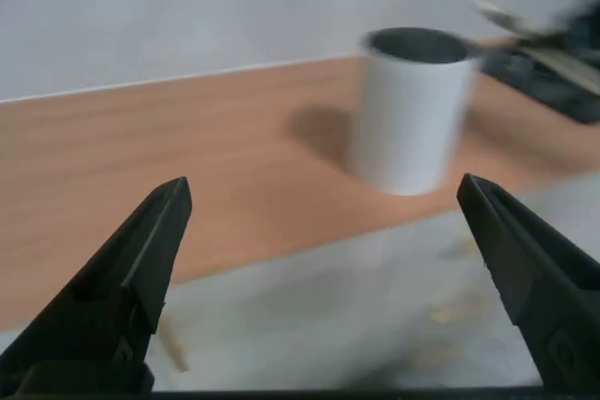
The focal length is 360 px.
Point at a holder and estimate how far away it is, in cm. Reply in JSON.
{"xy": [407, 106], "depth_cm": 44.5}
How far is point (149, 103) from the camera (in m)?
0.747
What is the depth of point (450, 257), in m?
0.693
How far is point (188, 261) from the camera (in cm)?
43.6
